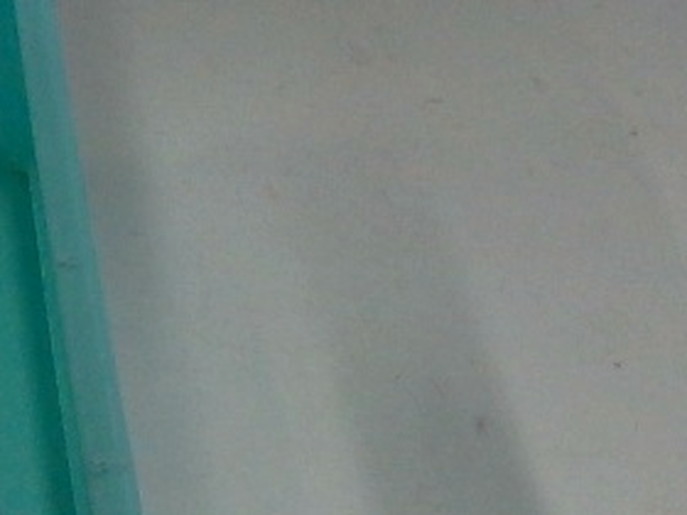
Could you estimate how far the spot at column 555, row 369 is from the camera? Around 21 centimetres
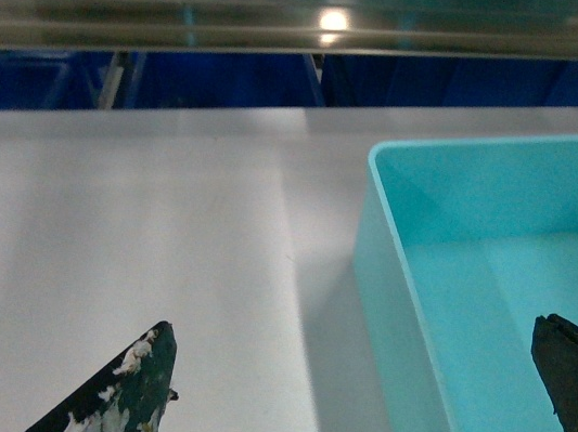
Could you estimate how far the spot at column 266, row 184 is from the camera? Around 34 centimetres
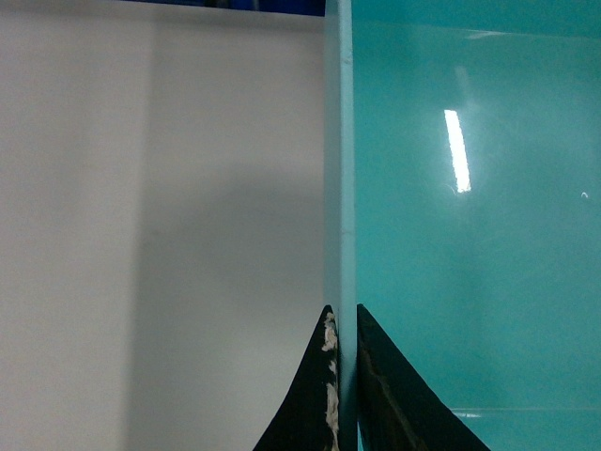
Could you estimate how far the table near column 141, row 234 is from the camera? Around 30 centimetres
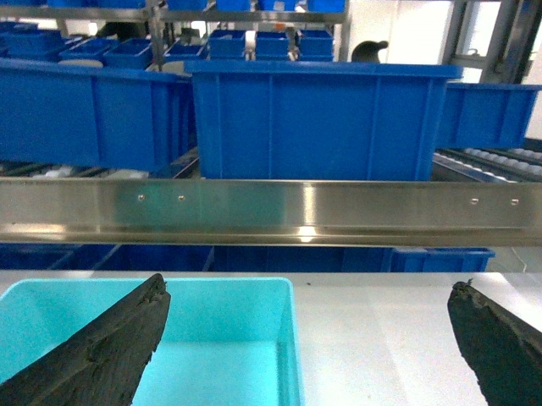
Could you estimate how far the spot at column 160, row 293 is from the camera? Around 9 centimetres
